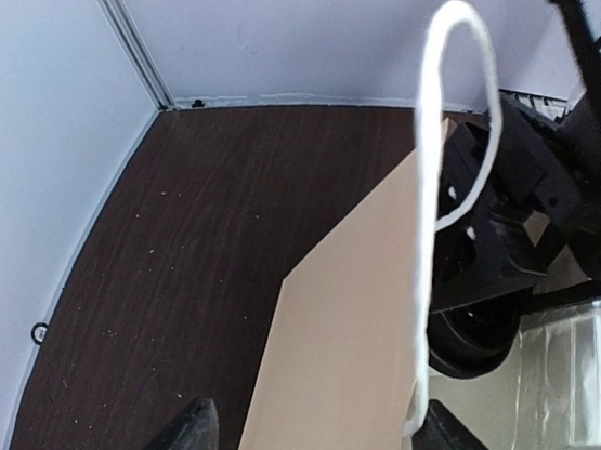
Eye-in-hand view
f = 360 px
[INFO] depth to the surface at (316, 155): 22.1 in
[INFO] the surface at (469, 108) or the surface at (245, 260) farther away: the surface at (469, 108)
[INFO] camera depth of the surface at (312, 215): 19.7 in
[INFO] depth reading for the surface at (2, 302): 17.2 in
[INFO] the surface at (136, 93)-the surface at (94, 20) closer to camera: the surface at (94, 20)
